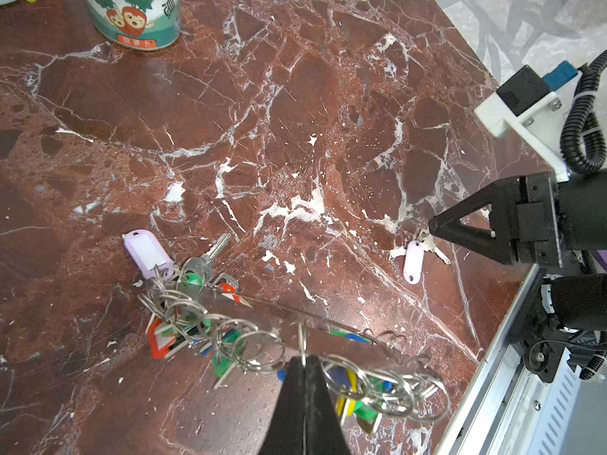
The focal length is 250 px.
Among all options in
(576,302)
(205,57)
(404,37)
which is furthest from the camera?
(404,37)

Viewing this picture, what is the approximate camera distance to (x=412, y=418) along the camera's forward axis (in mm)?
249

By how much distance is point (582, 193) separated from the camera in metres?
0.183

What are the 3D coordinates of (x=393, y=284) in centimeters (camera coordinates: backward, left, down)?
(-28.3, -10.0, 5.9)

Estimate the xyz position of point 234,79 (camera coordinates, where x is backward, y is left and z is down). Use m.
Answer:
(-0.284, 0.077, -0.154)

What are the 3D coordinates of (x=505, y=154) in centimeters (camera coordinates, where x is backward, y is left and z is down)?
(-41.6, -33.0, -11.2)

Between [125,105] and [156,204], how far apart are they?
0.311 ft

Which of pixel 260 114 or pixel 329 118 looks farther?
pixel 329 118

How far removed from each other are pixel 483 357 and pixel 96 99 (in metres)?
0.473

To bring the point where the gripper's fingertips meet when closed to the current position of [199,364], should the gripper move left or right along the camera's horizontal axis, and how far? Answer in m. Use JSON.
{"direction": "left", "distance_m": 0.083}

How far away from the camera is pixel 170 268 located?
0.210 meters

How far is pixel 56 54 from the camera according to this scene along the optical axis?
0.231 m

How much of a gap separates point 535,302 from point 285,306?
33.6cm

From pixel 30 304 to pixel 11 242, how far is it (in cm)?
4.6

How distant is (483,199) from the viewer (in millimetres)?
223

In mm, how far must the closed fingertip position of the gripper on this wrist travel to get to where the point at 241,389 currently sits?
147

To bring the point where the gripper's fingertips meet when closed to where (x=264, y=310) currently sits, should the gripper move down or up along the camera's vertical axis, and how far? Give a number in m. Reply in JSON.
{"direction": "down", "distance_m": 0.020}

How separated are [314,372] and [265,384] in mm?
160

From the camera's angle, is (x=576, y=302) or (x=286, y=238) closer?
(x=286, y=238)

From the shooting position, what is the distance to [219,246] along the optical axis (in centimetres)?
23.3

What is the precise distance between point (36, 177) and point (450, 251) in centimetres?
41.9

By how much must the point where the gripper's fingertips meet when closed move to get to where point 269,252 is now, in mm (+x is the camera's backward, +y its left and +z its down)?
(-153, 32, -28)

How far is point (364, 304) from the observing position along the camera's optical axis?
0.871 feet

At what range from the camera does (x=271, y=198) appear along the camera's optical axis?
262mm

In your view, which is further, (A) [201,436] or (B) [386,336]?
(B) [386,336]

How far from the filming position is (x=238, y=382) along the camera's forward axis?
0.211m

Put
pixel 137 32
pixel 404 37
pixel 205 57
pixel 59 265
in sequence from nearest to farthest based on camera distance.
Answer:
1. pixel 59 265
2. pixel 137 32
3. pixel 205 57
4. pixel 404 37
